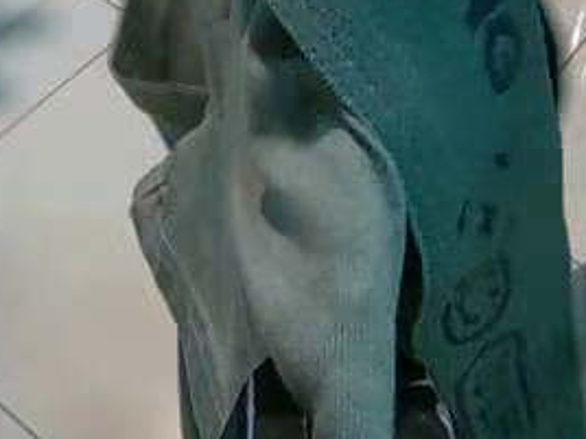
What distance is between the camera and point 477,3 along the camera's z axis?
10.2 centimetres

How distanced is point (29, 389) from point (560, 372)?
3.042ft

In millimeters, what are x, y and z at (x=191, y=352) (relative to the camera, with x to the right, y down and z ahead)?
(-18, 23, 154)

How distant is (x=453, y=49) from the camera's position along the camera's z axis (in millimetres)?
102

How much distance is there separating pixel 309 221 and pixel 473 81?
0.084 feet

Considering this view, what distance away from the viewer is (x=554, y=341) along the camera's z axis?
0.459ft

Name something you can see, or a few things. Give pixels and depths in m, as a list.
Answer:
- cloth (357, 132): 0.099 m

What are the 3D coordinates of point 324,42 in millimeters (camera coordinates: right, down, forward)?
(4, -20, 100)

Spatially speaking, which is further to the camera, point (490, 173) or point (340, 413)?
point (490, 173)

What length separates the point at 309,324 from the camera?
0.089 meters

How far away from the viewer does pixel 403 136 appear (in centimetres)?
10.0

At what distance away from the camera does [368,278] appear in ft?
0.298

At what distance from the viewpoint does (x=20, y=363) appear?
3.312ft

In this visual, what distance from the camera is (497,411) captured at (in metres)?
0.139
